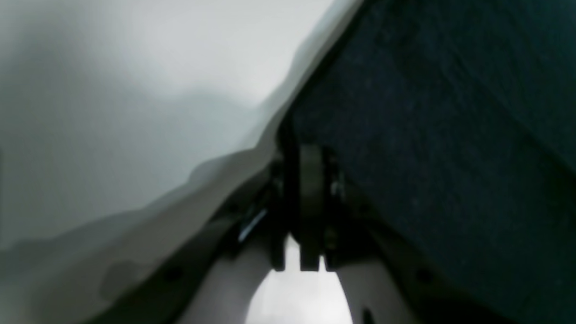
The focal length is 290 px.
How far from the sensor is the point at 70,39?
4.00 inches

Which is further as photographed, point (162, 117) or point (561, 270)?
point (561, 270)

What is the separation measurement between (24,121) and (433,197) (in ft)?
0.536

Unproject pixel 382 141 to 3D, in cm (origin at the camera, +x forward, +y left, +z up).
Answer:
(13.2, -4.3, 0.9)

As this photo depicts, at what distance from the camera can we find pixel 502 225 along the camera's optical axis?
15.0 centimetres

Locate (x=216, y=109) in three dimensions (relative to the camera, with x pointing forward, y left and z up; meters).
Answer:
(0.116, 0.028, 0.020)

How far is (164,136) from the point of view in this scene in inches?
4.28

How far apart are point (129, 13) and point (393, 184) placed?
12.6cm

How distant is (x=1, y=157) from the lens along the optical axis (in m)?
0.093

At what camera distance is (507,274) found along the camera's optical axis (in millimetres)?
150

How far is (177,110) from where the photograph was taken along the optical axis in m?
0.111

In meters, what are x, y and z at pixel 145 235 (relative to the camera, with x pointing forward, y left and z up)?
(0.106, 0.051, -0.026)

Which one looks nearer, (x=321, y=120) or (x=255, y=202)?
(x=255, y=202)

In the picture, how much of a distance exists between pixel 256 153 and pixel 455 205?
0.103 meters

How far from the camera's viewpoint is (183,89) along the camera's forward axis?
0.112 meters

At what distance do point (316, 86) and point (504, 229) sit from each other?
126 millimetres

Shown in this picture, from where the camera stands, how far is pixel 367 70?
0.432 feet

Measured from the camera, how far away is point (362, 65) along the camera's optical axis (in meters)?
0.131

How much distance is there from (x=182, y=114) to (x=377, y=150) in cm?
8.3

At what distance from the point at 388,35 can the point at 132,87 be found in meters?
0.110

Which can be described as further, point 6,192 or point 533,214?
point 533,214
